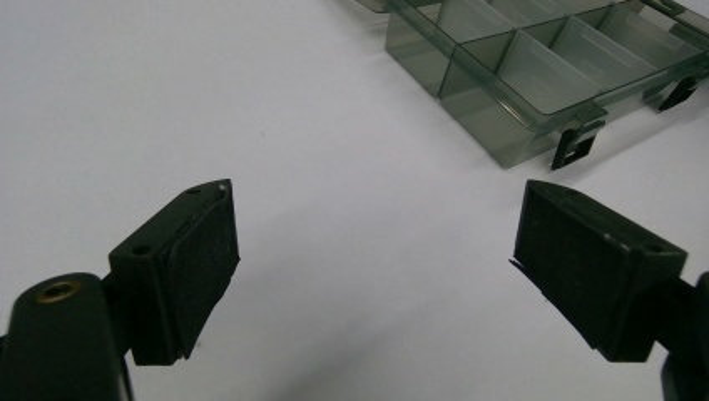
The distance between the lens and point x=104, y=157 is 7.1 inches.
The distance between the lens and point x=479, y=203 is 7.4 inches.
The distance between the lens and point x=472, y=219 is 7.2 inches.
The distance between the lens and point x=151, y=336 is 2.7 inches.
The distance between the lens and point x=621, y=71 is 8.5 inches.
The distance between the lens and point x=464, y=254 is 6.7 inches.
